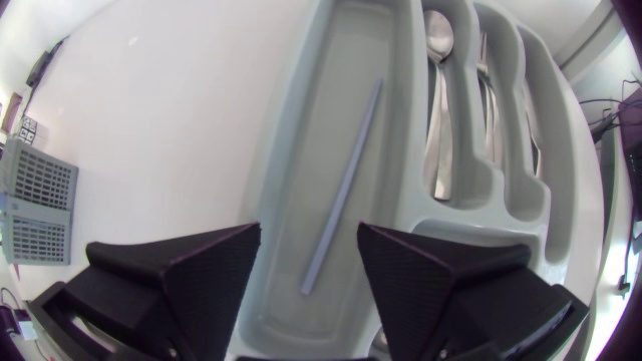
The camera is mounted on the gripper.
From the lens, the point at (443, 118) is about 16.5cm away.
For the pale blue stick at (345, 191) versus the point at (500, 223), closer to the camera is the point at (500, 223).
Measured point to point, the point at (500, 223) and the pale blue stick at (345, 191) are 11.1cm apart.
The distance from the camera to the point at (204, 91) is 19.3cm.
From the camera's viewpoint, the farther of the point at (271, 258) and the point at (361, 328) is the point at (271, 258).
